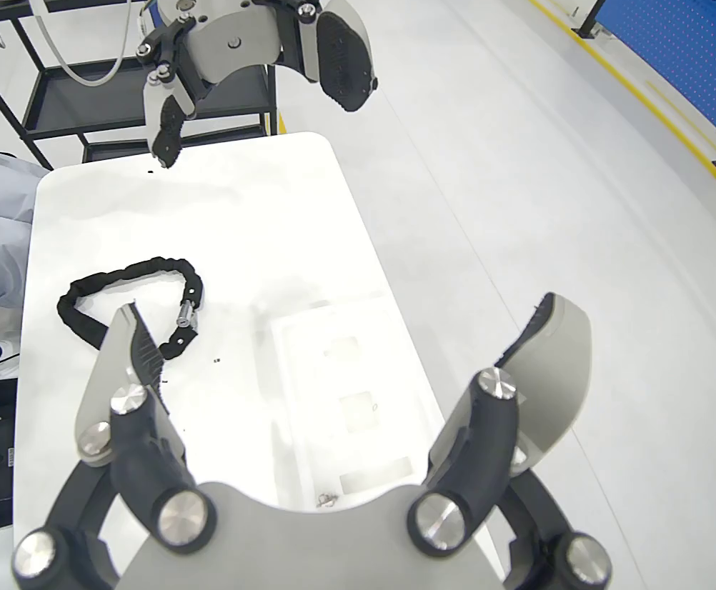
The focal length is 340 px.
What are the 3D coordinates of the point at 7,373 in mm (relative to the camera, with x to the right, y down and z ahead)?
(-762, 175, 639)

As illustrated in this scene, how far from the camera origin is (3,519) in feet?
1.895

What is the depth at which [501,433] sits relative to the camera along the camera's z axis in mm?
80

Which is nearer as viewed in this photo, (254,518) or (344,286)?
(254,518)

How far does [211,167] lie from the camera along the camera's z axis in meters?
0.656

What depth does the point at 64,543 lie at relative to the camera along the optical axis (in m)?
0.060

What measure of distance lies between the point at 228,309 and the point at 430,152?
55.78 inches

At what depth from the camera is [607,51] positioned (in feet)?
7.856

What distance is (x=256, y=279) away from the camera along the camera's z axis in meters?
0.576

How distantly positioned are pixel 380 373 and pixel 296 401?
131 mm

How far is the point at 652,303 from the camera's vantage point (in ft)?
4.822

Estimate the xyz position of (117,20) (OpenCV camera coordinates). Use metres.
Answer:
(-1.488, -1.712, 1.810)

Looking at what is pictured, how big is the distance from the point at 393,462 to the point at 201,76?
0.474m

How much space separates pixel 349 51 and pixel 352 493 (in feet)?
1.527

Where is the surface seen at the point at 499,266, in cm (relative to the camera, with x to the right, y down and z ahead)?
(56.4, -11.5, 141.0)

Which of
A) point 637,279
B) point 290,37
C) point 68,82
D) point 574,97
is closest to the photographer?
point 290,37

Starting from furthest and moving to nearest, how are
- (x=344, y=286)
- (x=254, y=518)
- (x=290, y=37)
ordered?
(x=344, y=286), (x=290, y=37), (x=254, y=518)

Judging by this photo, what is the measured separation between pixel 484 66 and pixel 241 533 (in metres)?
2.607

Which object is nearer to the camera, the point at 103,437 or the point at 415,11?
the point at 103,437

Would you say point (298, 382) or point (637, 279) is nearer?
point (298, 382)

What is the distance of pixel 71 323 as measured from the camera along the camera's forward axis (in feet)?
1.540

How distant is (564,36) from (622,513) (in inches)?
119.76

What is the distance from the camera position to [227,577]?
0.056 metres
